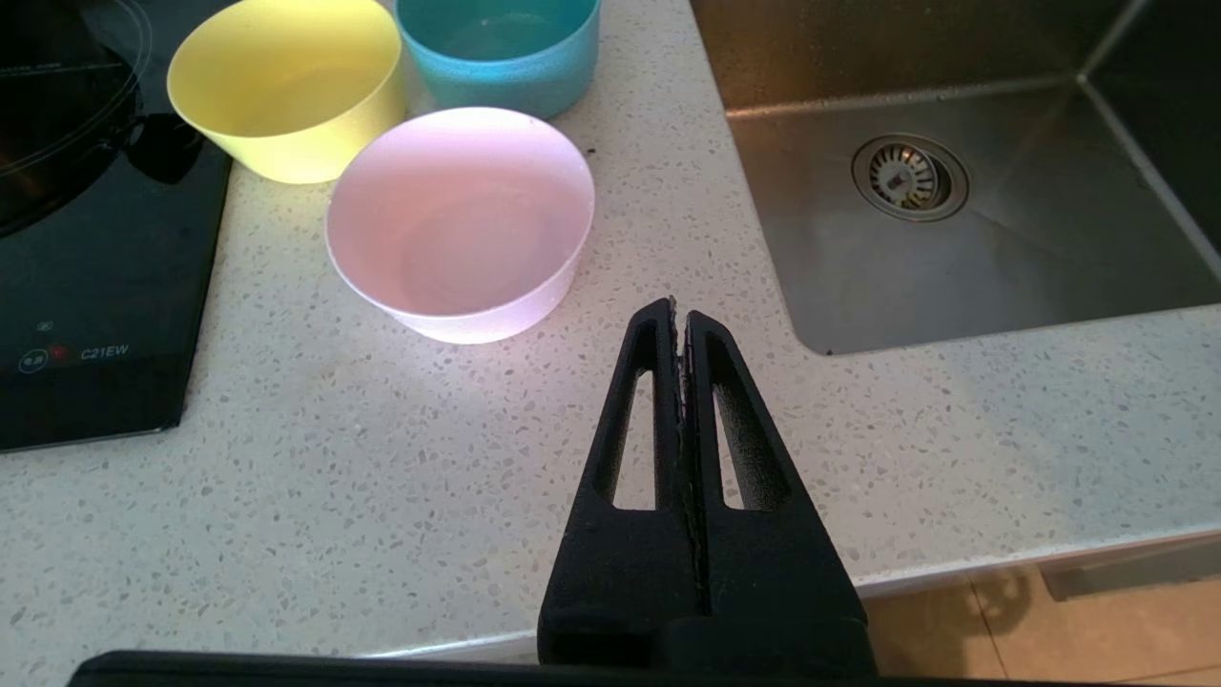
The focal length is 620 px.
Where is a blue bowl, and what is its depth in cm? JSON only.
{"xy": [497, 44], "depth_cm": 37.1}
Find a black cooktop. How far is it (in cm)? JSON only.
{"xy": [85, 285], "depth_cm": 31.2}
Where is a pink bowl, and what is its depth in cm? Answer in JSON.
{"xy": [461, 222], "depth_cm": 31.2}
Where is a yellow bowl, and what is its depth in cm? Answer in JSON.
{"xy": [287, 85], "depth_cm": 36.4}
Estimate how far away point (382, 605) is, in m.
0.242
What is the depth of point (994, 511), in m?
0.255
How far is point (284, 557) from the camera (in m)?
0.252
